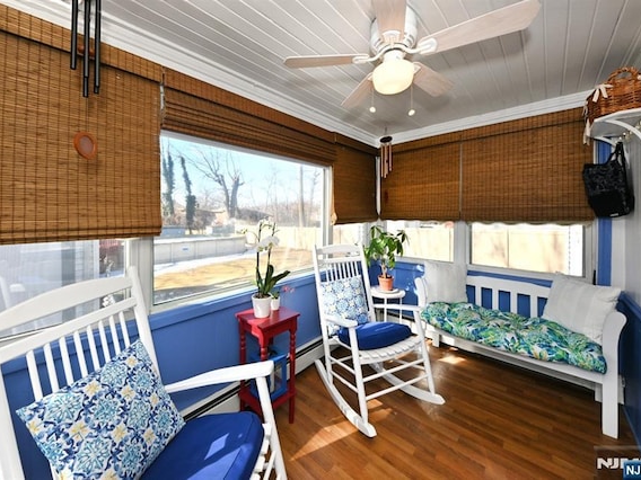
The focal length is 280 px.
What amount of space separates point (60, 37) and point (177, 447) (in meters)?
1.78

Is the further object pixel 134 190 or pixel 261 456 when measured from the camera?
pixel 134 190

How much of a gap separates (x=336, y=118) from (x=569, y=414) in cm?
298

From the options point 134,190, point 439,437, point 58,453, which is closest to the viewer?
point 58,453

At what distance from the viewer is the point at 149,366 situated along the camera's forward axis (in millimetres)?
1112

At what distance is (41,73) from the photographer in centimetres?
113

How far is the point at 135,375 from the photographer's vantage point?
1.03m

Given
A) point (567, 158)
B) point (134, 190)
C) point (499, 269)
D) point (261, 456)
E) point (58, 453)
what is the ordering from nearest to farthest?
point (58, 453), point (261, 456), point (134, 190), point (567, 158), point (499, 269)

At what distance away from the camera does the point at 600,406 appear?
2135 mm

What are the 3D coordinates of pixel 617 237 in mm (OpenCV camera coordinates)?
(2197, -22, 2234)

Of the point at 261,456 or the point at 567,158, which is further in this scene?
the point at 567,158

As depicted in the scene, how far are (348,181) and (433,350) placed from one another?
194 centimetres

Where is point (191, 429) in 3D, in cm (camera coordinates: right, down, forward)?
(-54, 79, 114)

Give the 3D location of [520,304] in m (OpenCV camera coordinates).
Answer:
(1.80, 0.59, 2.67)

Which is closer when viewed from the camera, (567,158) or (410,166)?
(567,158)

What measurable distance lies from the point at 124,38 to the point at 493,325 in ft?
10.1

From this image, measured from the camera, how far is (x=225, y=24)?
4.80 feet

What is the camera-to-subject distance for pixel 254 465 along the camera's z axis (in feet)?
3.43

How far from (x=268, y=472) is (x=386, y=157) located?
3.17m

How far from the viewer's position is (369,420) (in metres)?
1.92

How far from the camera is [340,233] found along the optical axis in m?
3.23

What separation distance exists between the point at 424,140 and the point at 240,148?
6.77 ft

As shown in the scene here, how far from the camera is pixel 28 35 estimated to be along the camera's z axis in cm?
108
